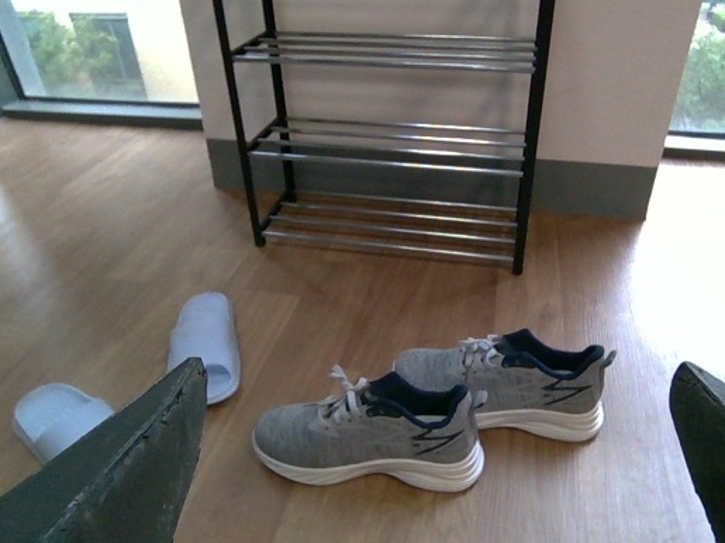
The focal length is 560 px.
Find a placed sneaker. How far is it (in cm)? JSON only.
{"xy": [394, 428], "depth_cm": 60.6}
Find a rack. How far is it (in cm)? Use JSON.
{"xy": [475, 231], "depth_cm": 111.6}
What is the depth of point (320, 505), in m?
0.630
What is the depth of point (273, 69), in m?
1.104
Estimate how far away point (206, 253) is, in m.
1.054
